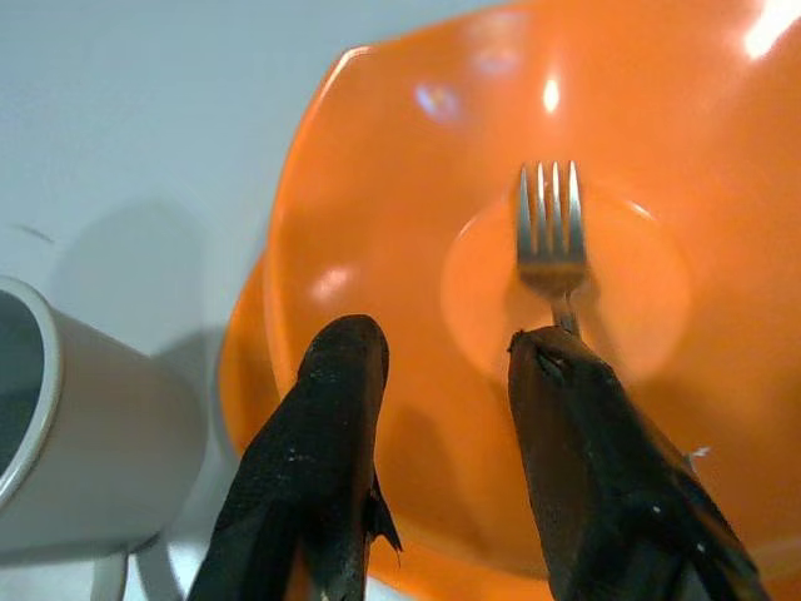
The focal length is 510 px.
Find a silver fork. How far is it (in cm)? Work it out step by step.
Pixel: (552, 259)
Opposite edges: (517, 248), (583, 248)
Span in pixels = 583 - 517 = 66 px
Actual span ≈ 2.4 cm
Depth = focal length × actual span / span in pixels = 510 × 2.4 / 66 = 18.5 cm
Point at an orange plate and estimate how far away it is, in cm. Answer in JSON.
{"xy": [688, 291], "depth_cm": 18.0}
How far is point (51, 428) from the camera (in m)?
0.137
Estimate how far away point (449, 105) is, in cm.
18.4
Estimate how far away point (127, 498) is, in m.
0.163
